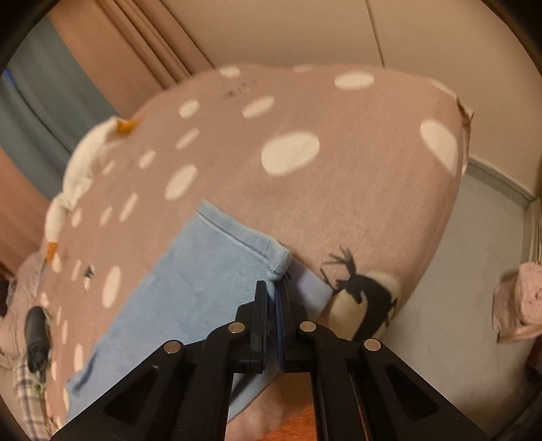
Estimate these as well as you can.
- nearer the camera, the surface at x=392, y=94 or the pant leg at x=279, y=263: the pant leg at x=279, y=263
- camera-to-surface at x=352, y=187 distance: 16.2 cm
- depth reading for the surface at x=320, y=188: 17.4 cm
